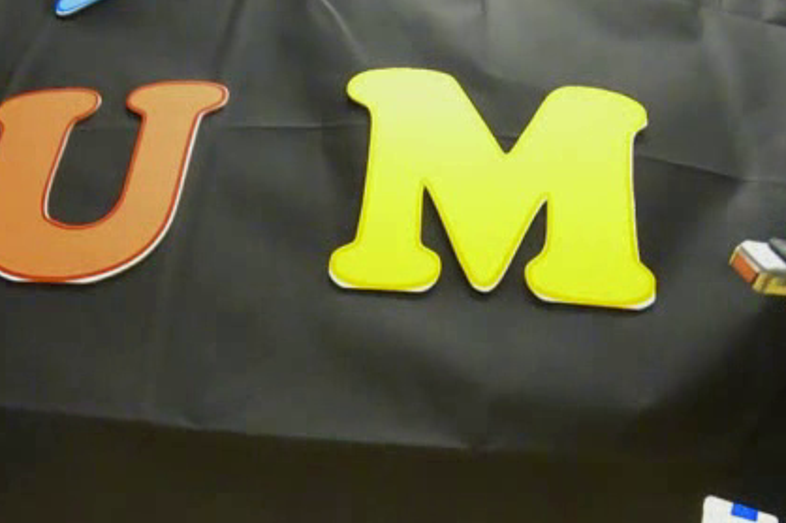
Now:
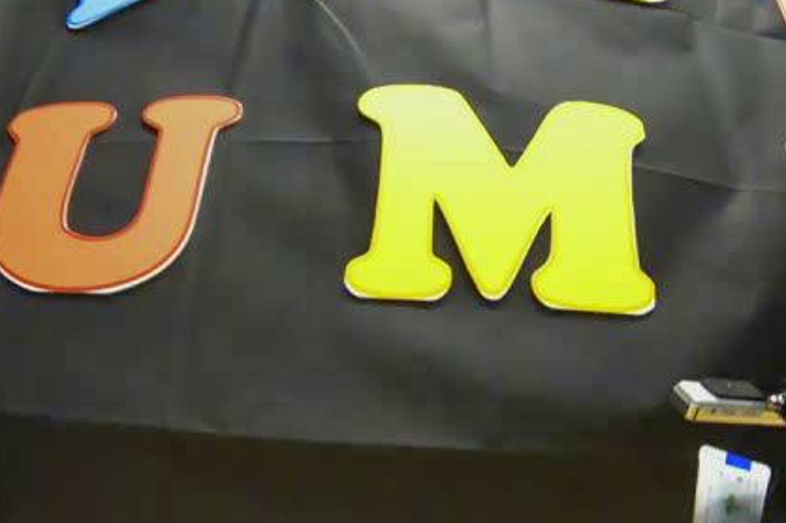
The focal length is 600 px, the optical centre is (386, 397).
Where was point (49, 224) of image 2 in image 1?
[31, 212]
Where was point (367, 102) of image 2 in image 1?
[357, 86]
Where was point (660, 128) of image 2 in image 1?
[663, 116]
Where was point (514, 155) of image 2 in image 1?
[509, 141]
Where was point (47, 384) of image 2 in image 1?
[26, 376]
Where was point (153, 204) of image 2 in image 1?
[135, 190]
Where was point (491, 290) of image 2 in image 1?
[482, 282]
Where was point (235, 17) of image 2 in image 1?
[225, 2]
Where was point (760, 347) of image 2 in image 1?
[765, 344]
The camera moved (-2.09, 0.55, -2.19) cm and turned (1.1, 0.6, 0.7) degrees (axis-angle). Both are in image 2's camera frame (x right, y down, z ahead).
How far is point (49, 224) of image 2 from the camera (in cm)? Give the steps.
Same point in image 1: (31, 212)
Lens distortion: too large to triangulate
Estimated depth ≈ 54.4 cm
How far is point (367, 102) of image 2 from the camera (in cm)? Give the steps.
Same point in image 1: (357, 86)
Lens distortion: too large to triangulate
Estimated depth ≈ 60.1 cm
